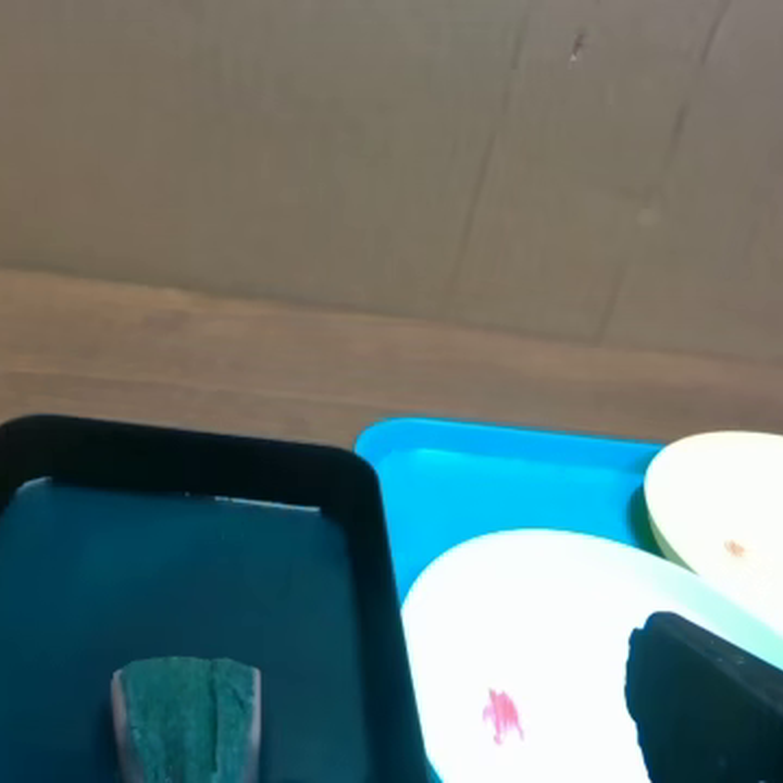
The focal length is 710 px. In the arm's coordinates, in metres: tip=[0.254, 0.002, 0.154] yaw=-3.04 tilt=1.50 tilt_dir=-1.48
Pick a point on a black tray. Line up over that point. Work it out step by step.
Black tray: at (129, 542)
Spot straight below the gripper: below the image
Gap right in the image: about -0.052 m
Gap up in the image: about 0.188 m
Image right, in the arm's axes = (cos(yaw), sin(yaw)) = (cos(-3.04), sin(-3.04)) = (-0.995, -0.101)
Image up, in the arm's axes = (-sin(yaw), cos(yaw)) = (0.101, -0.995)
Move = gap right * image right + gap up * image up = -0.052 * (-0.995, -0.101) + 0.188 * (0.101, -0.995) = (0.071, -0.182) m
Goal = tip + move = (0.254, 0.002) + (0.071, -0.182) = (0.325, -0.180) m
Distance to move = sqrt(0.071^2 + (-0.182)^2) = 0.195 m
Already lined up (within 0.02 m)? 0.195 >= 0.02, so no
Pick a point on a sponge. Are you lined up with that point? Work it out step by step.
Sponge: at (188, 699)
Spot straight below the gripper: below the image
Gap right in the image: about -0.013 m
Gap up in the image: about 0.088 m
Image right, in the arm's axes = (cos(yaw), sin(yaw)) = (cos(-3.04), sin(-3.04)) = (-0.995, -0.101)
Image up, in the arm's axes = (-sin(yaw), cos(yaw)) = (0.101, -0.995)
Move = gap right * image right + gap up * image up = -0.013 * (-0.995, -0.101) + 0.088 * (0.101, -0.995) = (0.022, -0.086) m
Goal = tip + move = (0.254, 0.002) + (0.022, -0.086) = (0.276, -0.084) m
Distance to move = sqrt(0.022^2 + (-0.086)^2) = 0.089 m
Lined up (within 0.02 m)? 0.089 >= 0.02, so no
